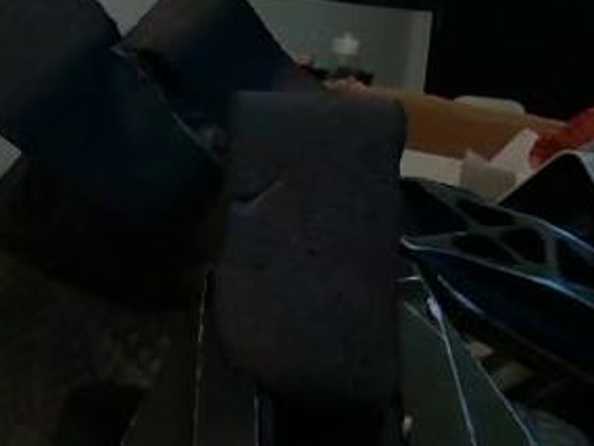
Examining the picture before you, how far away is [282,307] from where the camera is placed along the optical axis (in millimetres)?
78

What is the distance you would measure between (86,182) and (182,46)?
2.5 centimetres

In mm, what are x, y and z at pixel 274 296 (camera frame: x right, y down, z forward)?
(-2, 7, 79)

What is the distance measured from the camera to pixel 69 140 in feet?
0.308

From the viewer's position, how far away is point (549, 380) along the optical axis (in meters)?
0.137

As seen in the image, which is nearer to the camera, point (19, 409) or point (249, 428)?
point (249, 428)

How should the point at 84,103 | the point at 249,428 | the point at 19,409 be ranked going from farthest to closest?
the point at 19,409 > the point at 84,103 > the point at 249,428

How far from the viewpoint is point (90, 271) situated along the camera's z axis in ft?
0.359

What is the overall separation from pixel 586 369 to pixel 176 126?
7.6cm

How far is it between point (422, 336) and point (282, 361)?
0.018 meters

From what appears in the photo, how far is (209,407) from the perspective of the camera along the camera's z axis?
0.075 metres

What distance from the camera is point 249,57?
4.55 inches

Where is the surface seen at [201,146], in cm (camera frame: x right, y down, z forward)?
(-1.1, -0.9, 10.0)

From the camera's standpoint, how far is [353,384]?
0.253 ft

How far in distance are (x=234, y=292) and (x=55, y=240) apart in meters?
0.039

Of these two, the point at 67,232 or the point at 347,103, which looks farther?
the point at 67,232

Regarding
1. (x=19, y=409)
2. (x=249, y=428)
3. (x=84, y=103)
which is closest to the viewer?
(x=249, y=428)

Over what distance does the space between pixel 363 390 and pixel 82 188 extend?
4.1 cm

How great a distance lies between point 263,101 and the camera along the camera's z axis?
0.085m

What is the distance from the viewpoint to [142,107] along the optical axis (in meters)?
0.098

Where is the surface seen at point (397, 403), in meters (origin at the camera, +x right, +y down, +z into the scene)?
(0.009, 0.016, 0.079)
